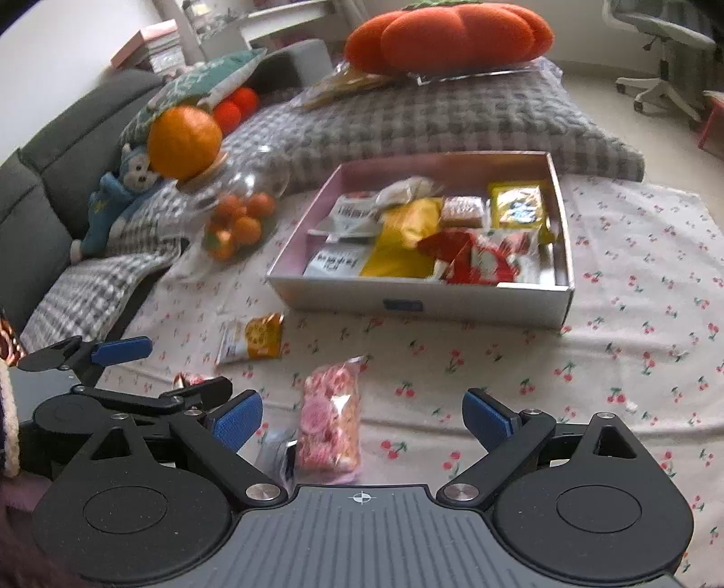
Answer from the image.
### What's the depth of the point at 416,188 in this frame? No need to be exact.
31 centimeters

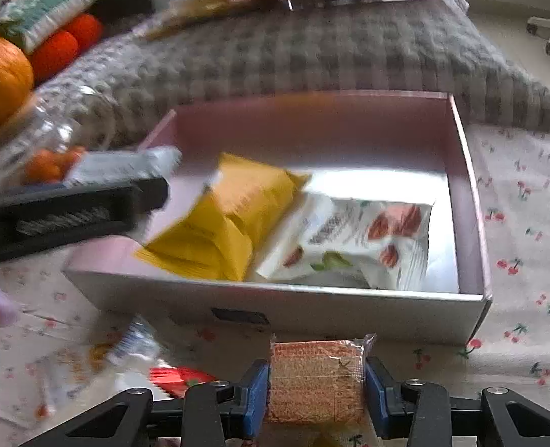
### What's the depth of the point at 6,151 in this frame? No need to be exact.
29 centimeters

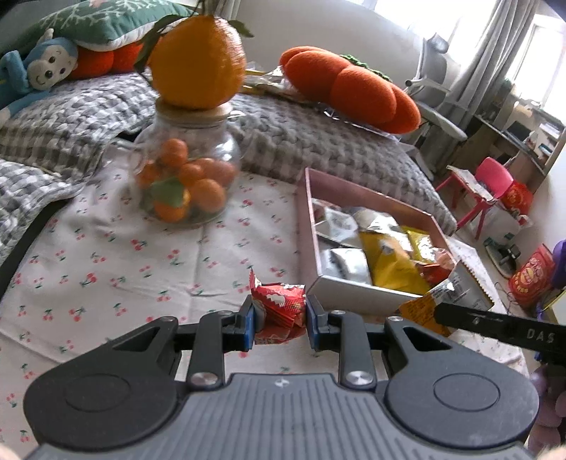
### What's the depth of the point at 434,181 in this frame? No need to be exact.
173 centimeters

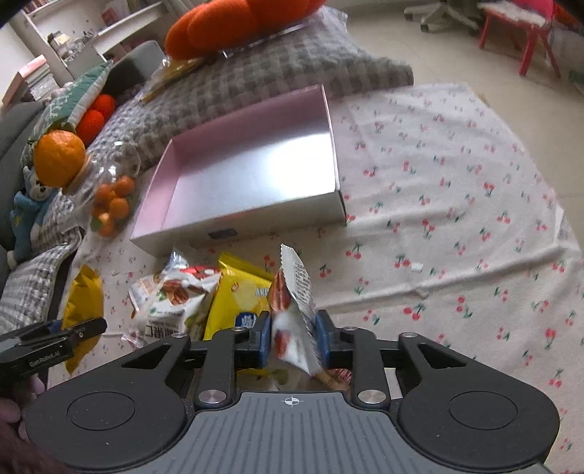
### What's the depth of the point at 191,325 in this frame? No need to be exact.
19 centimeters

